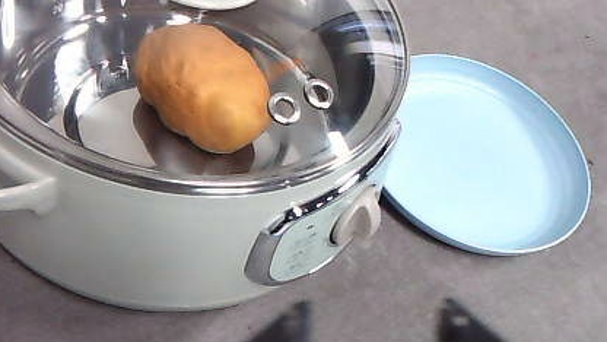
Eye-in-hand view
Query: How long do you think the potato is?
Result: 0.092 metres.
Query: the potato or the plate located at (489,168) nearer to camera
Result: The potato.
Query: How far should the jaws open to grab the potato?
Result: 0.063 metres.
